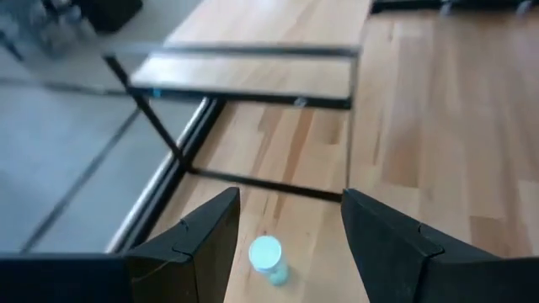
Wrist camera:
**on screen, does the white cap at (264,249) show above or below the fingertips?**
Below.

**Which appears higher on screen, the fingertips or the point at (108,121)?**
The point at (108,121).

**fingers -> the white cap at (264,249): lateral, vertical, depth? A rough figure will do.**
2cm left / 9cm down / 8cm forward.

